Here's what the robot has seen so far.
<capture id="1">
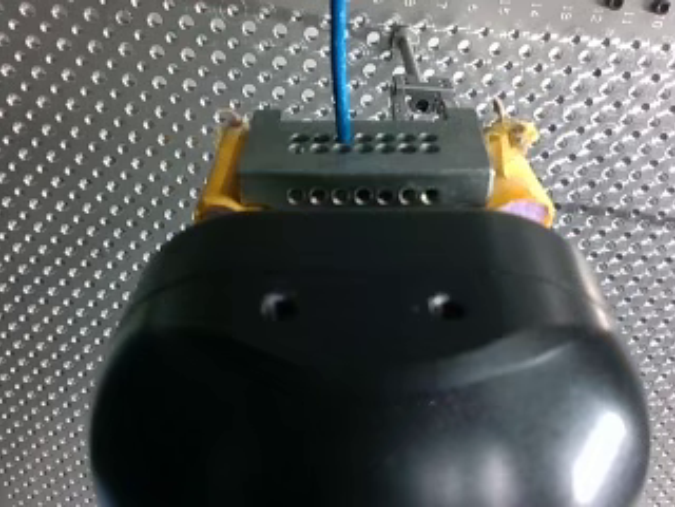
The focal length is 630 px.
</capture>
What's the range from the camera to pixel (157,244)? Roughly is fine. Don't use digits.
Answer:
fifty centimetres
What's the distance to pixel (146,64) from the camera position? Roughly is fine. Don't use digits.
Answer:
forty-three centimetres
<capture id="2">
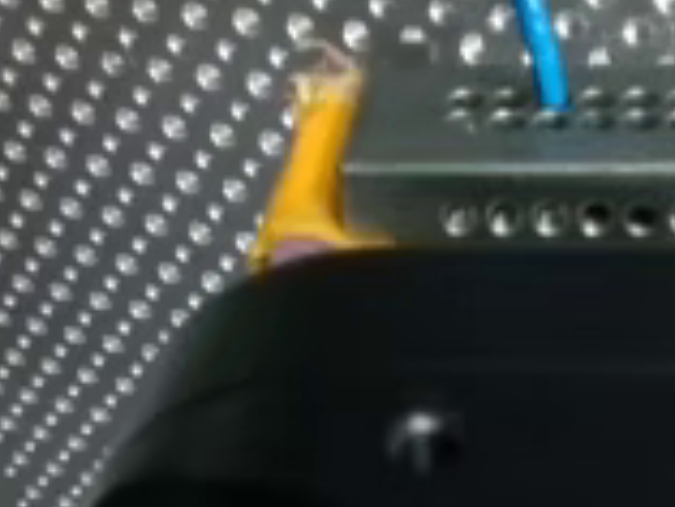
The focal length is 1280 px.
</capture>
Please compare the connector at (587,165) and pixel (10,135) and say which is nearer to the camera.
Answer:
the connector at (587,165)
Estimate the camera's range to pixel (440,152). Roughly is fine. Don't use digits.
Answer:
twelve centimetres
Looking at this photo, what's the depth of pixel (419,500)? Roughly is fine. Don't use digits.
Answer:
seven centimetres
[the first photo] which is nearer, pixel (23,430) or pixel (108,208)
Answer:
pixel (108,208)
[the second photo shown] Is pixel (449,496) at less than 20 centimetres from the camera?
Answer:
yes
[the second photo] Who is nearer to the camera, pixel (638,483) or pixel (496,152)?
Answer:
pixel (638,483)
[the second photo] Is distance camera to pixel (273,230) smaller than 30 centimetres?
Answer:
yes
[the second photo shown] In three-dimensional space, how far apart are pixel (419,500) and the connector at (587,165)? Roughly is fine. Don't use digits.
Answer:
five centimetres
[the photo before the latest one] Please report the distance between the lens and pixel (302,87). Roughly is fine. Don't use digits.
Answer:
forty-three centimetres
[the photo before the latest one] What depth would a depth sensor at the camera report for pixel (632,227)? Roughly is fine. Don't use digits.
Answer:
forty-nine centimetres
